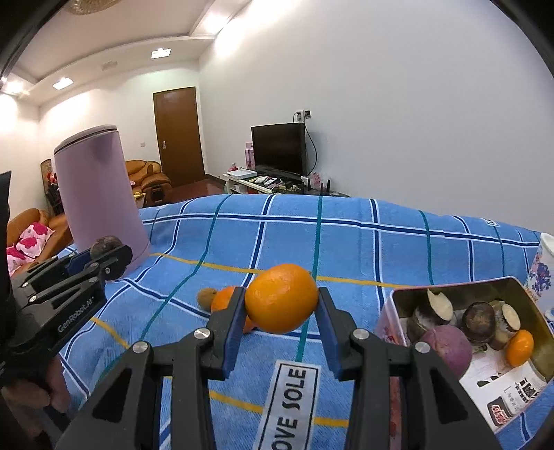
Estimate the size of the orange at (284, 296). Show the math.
Real span ≈ 3.7 cm
Opposite edges: (251, 317), (313, 279)
Span in pixels = √((313 − 251)² + (317 − 279)²) = 73 px
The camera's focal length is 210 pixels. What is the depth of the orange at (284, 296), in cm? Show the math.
Depth = focal length × real span ÷ span in pixels = 210 × 3.7 ÷ 73 = 10.6 cm
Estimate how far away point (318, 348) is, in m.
0.167
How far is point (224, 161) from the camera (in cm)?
329.0
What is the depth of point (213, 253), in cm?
29.1
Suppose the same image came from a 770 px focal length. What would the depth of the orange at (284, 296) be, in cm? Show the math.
Depth = focal length × real span ÷ span in pixels = 770 × 3.7 ÷ 73 = 39.0 cm
